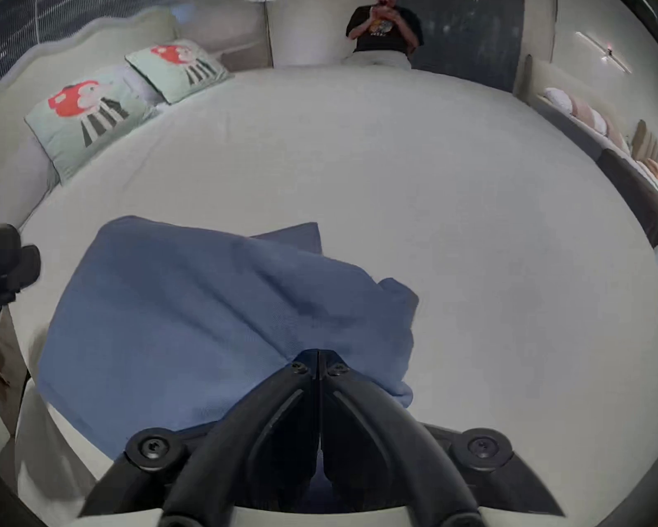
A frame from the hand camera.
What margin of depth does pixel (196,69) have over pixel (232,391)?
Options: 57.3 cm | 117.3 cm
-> 57.3 cm
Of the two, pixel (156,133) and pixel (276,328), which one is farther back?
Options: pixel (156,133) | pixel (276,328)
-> pixel (156,133)
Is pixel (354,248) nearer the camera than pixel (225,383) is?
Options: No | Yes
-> No
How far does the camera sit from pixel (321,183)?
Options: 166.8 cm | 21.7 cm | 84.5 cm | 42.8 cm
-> 21.7 cm
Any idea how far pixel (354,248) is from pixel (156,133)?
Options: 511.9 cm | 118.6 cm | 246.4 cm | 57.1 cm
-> 57.1 cm
